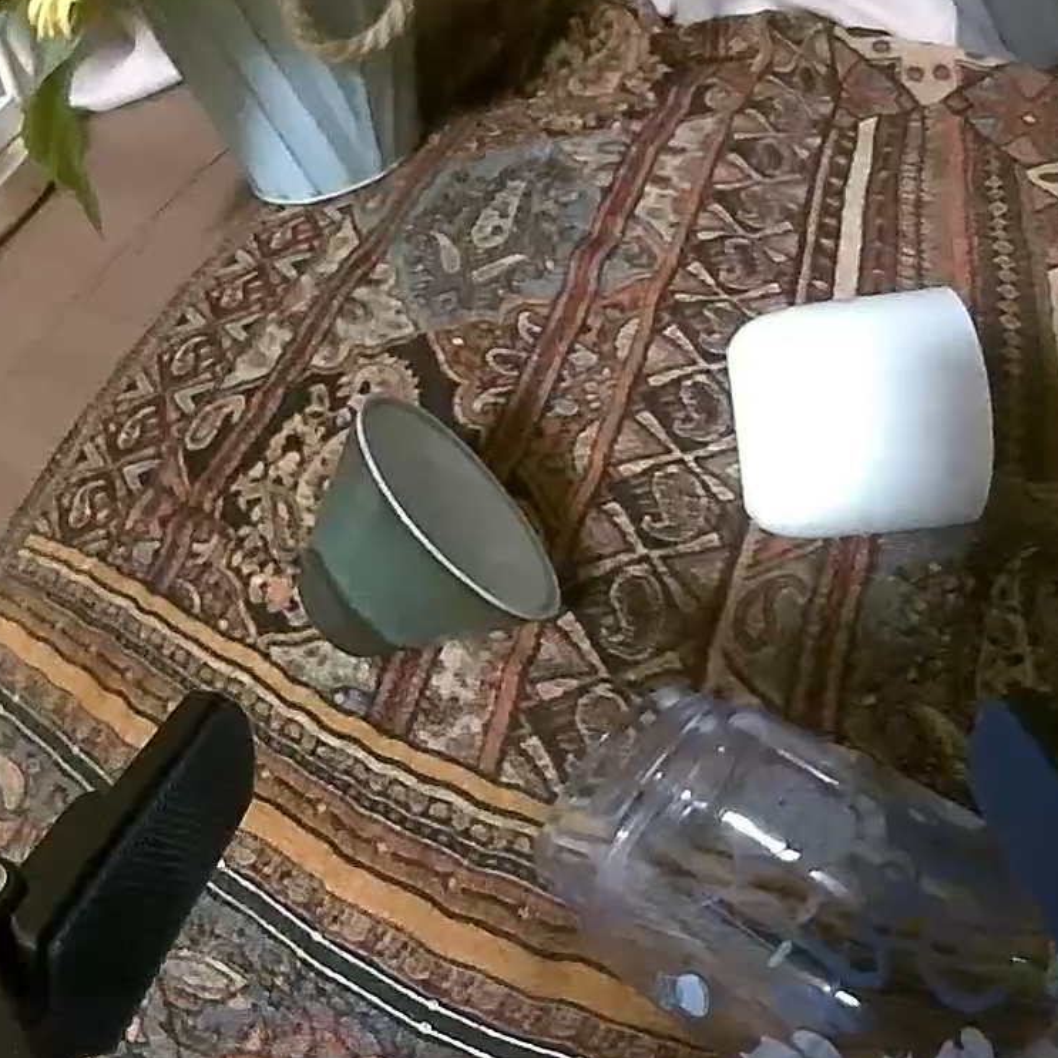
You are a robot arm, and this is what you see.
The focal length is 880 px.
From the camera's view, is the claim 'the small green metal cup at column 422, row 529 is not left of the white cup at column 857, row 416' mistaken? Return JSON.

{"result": "yes"}

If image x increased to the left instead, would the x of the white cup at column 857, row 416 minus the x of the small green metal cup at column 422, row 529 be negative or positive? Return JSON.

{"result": "negative"}

